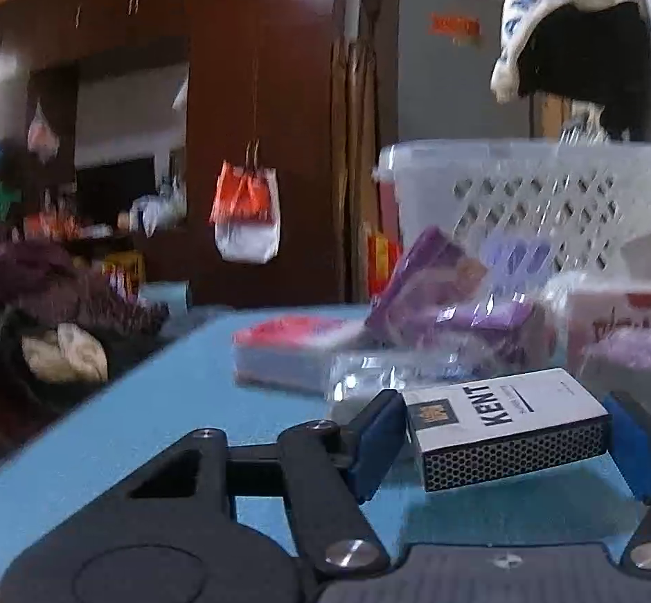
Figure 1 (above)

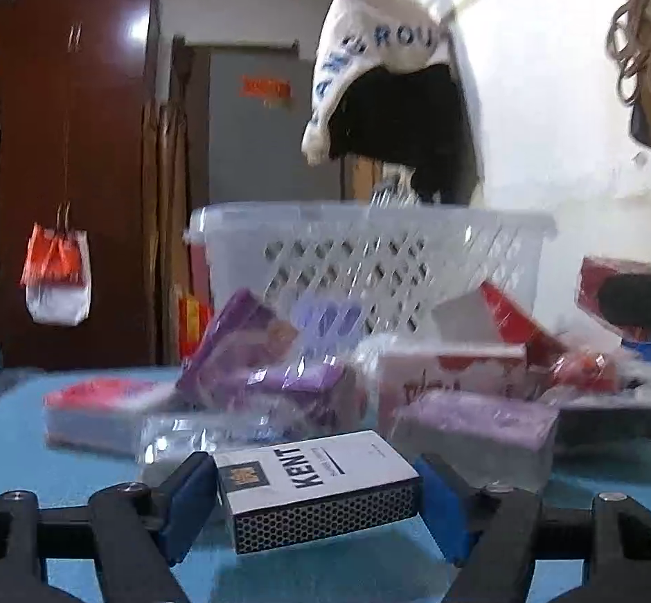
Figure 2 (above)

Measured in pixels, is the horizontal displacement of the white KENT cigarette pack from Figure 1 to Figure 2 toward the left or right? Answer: Left
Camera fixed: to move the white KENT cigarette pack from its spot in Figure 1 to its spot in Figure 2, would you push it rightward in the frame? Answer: No
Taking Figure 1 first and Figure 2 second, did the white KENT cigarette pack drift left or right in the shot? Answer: Left
